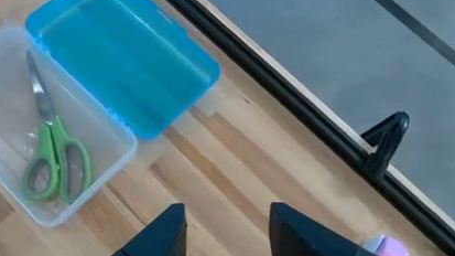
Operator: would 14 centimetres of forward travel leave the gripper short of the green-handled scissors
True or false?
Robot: True
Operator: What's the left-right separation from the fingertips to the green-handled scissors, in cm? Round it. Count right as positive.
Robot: -17
